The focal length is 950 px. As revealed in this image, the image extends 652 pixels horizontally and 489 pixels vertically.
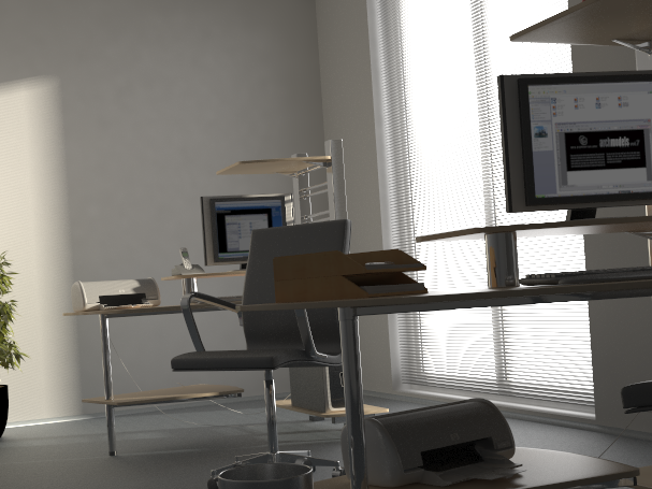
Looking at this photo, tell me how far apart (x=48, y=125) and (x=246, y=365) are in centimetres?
353

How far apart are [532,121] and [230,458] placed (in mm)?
2424

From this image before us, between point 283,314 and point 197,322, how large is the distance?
285 centimetres

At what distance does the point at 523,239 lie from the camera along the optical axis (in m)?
5.38

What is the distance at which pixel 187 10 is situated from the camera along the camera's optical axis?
685cm

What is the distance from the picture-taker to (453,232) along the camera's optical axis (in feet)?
8.34

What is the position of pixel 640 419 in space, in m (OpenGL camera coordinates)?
(1.41, -0.79, -4.34)

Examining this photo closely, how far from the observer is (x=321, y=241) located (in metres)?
3.98

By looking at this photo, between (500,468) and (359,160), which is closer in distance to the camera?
(500,468)

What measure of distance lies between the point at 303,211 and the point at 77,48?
2.14 meters

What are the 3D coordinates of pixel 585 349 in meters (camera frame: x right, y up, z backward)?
(1.27, -0.52, -4.75)

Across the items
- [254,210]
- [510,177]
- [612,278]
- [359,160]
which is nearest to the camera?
[612,278]

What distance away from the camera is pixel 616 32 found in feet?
9.57

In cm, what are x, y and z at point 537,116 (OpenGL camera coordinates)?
(57, 35, -266)

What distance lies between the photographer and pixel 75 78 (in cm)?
648

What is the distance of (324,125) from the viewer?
722 cm

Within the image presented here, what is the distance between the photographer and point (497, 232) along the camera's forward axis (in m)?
2.45

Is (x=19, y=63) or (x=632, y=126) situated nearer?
(x=632, y=126)

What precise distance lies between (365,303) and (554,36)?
1.28 m

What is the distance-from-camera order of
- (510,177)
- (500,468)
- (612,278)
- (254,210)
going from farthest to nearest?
(254,210)
(510,177)
(500,468)
(612,278)

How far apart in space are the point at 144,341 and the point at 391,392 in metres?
1.74

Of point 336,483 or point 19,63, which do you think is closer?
point 336,483

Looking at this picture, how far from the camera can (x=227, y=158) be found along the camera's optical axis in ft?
22.6
